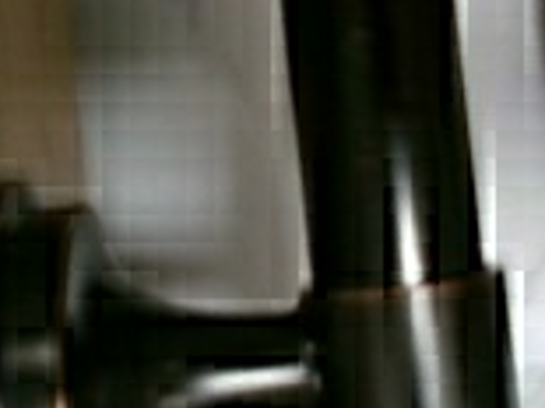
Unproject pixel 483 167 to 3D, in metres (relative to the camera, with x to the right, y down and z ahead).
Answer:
(0.042, -0.007, 0.213)

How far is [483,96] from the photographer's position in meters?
0.213

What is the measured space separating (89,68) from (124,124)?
0.013 meters

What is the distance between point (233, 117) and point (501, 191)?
0.055 meters

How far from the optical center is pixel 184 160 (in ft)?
0.706

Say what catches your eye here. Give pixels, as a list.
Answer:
- bar (385, 89)

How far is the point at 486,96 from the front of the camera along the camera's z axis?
21.3 centimetres

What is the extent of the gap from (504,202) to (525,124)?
0.016 meters

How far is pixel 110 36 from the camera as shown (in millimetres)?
214

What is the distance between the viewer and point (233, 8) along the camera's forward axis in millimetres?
214

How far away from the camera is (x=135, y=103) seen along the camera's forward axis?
0.215 m

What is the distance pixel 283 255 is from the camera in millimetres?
216

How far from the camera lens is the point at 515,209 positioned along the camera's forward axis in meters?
0.214

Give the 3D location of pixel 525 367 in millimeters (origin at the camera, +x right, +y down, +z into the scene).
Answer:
(50, 32, 215)
